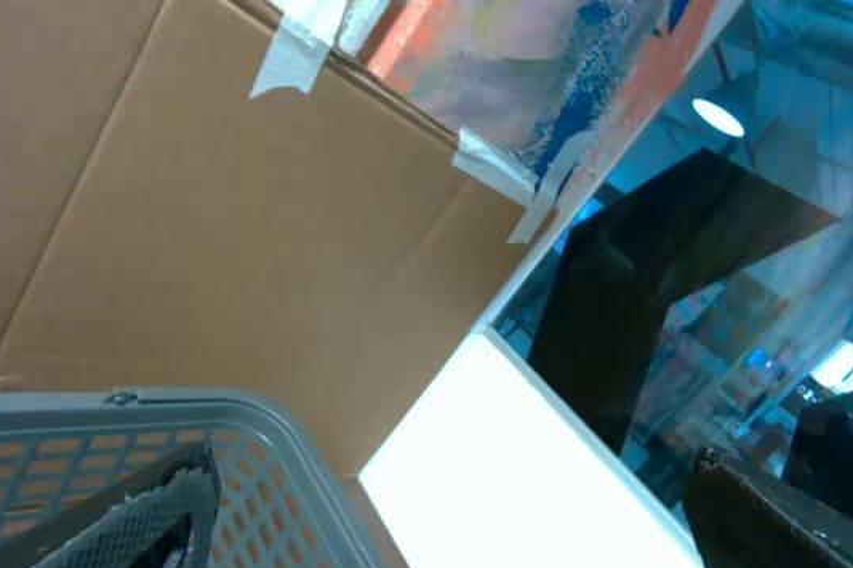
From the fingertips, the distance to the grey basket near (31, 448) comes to 441mm.
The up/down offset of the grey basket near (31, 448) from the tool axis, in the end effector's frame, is 208mm down.
